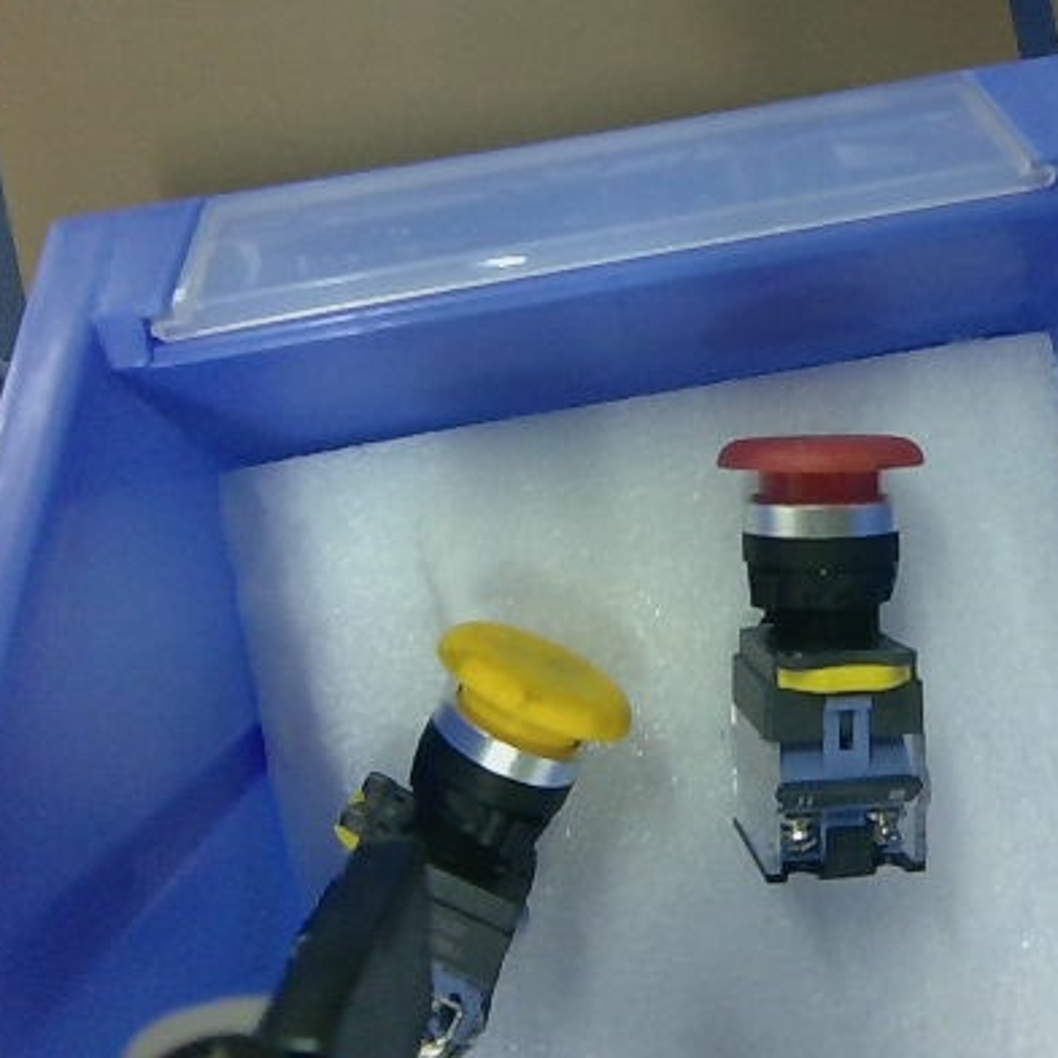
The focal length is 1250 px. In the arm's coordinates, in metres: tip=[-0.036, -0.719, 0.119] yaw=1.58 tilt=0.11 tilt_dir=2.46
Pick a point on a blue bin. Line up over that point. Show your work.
Blue bin: at (74, 875)
Where the gripper would land: (745, 727)
Gap right in the picture ≈ -0.098 m
Gap up in the picture ≈ -0.005 m
Picture right, in the arm's axes = (cos(yaw), sin(yaw)) = (cos(1.58), sin(1.58)) = (-0.009, 1.000)
Picture up, in the arm's axes = (-sin(yaw), cos(yaw)) = (-1.000, -0.009)
Move = gap right * picture right + gap up * picture up = -0.098 * (-0.009, 1.000) + (-0.005) * (-1.000, -0.009) = (0.006, -0.098) m
New position = tip + move = (-0.036, -0.719) + (0.006, -0.098) = (-0.030, -0.817) m
Length of the move = sqrt(0.006^2 + (-0.098)^2) = 0.098 m
Lined up already (within 0.02 m)? 0.098 >= 0.02, so no
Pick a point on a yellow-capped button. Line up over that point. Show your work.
Yellow-capped button: at (535, 694)
Where the gripper would land: (745, 727)
Gap right in the picture ≈ -0.037 m
Gap up in the picture ≈ 0.008 m
Picture right, in the arm's axes = (cos(yaw), sin(yaw)) = (cos(1.58), sin(1.58)) = (-0.009, 1.000)
Picture up, in the arm's axes = (-sin(yaw), cos(yaw)) = (-1.000, -0.009)
Move = gap right * picture right + gap up * picture up = -0.037 * (-0.009, 1.000) + 0.008 * (-1.000, -0.009) = (-0.008, -0.037) m
New position = tip + move = (-0.036, -0.719) + (-0.008, -0.037) = (-0.044, -0.756) m
Length of the move = sqrt((-0.008)^2 + (-0.037)^2) = 0.038 m
Lined up already (within 0.02 m)? 0.038 >= 0.02, so no
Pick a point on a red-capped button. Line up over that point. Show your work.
Red-capped button: at (805, 470)
Where the gripper would land: (745, 727)
Gap right in the picture ≈ 0.011 m
Gap up in the picture ≈ 0.047 m
Picture right, in the arm's axes = (cos(yaw), sin(yaw)) = (cos(1.58), sin(1.58)) = (-0.009, 1.000)
Picture up, in the arm's axes = (-sin(yaw), cos(yaw)) = (-1.000, -0.009)
Move = gap right * picture right + gap up * picture up = 0.011 * (-0.009, 1.000) + 0.047 * (-1.000, -0.009) = (-0.047, 0.011) m
New position = tip + move = (-0.036, -0.719) + (-0.047, 0.011) = (-0.083, -0.708) m
Length of the move = sqrt((-0.047)^2 + 0.011^2) = 0.048 m
Lined up already (within 0.02 m)? 0.048 >= 0.02, so no
